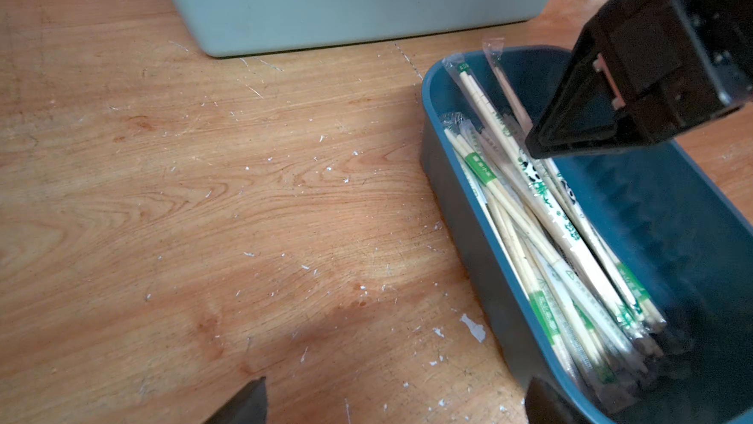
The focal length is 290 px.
[request] How big is the sideways gap from the hand to the shallow dark blue plastic tray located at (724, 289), and which way, in meters?
[reply] right 0.215 meters
[request] If the end effector travels 0.2 meters straight along where it's pointed, does it stop short of the shallow dark blue plastic tray?
[reply] no
